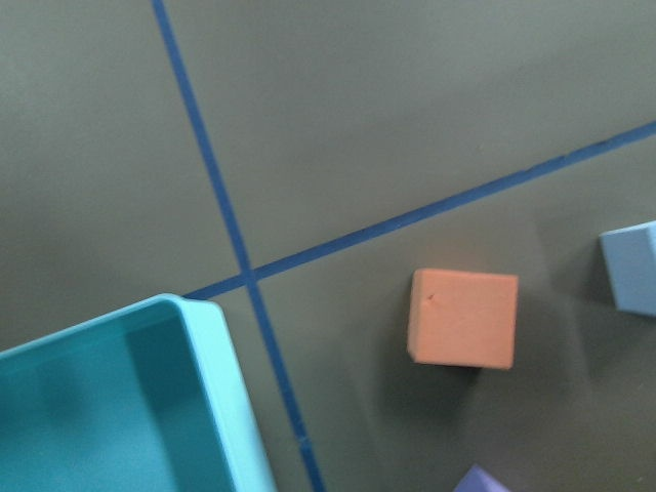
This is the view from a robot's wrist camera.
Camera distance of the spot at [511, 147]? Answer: 381 millimetres.
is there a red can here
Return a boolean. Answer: false
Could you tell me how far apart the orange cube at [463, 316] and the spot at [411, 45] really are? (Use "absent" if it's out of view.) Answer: Looks like 224 millimetres.
